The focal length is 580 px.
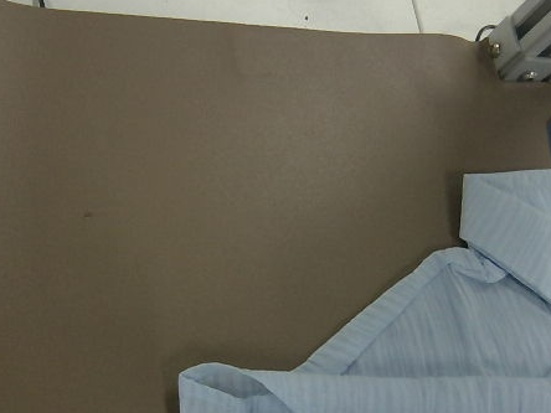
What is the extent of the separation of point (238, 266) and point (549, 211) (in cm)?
19.0

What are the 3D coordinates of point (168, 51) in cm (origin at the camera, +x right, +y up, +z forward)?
(-5.9, 8.5, 31.5)

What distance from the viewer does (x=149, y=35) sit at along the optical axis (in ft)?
1.037

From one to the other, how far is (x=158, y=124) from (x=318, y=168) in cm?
8.8

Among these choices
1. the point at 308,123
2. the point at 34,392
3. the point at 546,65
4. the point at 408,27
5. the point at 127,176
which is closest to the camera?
the point at 34,392

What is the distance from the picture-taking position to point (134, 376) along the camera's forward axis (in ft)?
0.805

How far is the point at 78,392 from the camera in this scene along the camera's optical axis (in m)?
0.237

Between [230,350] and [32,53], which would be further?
[32,53]

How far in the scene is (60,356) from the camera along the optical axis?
0.240 m

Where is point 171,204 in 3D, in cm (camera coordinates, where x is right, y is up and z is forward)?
(-5.1, 0.1, 28.2)

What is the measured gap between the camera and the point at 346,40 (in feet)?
1.165

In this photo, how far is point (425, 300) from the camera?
0.984 ft

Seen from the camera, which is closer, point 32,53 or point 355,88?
point 32,53

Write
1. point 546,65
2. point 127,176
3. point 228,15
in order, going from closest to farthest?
point 127,176, point 546,65, point 228,15

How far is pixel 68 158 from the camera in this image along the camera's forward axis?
0.904 feet

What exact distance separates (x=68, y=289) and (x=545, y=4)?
11.81 inches

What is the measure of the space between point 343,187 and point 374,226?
0.026m

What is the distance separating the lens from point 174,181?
0.287 metres

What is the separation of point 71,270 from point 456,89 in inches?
9.90

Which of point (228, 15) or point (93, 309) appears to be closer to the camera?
point (93, 309)

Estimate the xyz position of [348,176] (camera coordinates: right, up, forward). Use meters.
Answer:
(0.039, 0.016, 0.318)

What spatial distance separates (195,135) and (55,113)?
0.070 m

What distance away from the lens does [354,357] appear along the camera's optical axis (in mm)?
277
